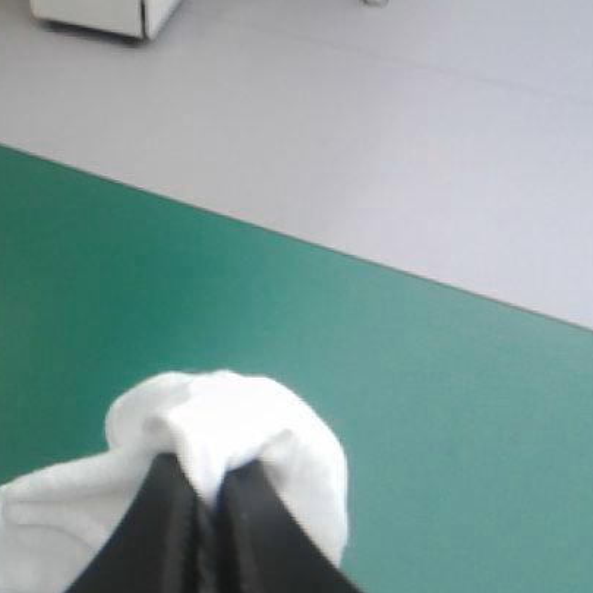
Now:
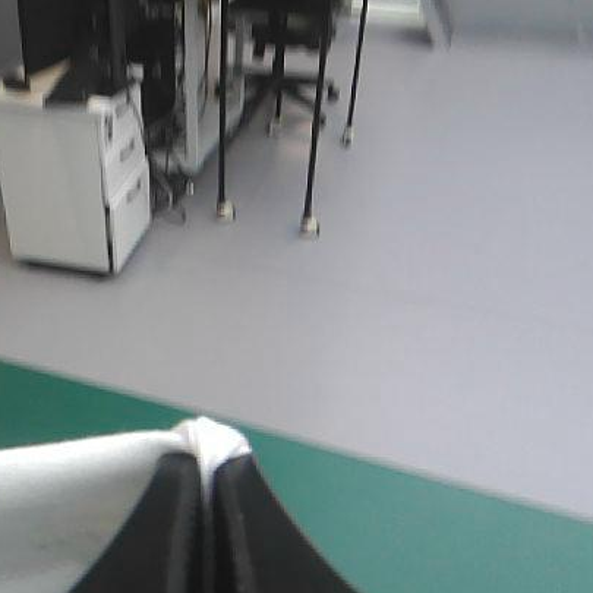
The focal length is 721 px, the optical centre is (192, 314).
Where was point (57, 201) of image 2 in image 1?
out of view
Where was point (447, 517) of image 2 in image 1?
[528, 375]
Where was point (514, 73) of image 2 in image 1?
out of view
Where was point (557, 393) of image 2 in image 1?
out of view
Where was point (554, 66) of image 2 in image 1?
out of view
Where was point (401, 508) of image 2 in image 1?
[474, 362]
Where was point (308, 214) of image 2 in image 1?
out of view
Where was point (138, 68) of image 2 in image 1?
out of view
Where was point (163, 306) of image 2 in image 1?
[200, 81]
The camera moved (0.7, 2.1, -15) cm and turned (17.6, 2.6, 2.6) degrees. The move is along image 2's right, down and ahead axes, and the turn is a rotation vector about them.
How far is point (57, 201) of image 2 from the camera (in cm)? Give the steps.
In image 1: out of view, so can't triangulate
Depth: about 256.1 cm
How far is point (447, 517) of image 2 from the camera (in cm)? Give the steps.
In image 1: (528, 375)
Lens distortion: small
With the camera's turn undone = (528, 375) rotated by (-17.6, -2.6, -2.6) degrees = (519, 592)
Disparity in y = 592 - 517 = 75 px
Pixels from centre = 592 - 314 = 278 px
Depth = (focal length * move down - pixels from centre * move ahead) / disparity = (721 * 2.1 - 278 * (-15)) / 75 = (1514.1 - (-4170)) / 75 = 5684.1 / 75 = 75.8 cm
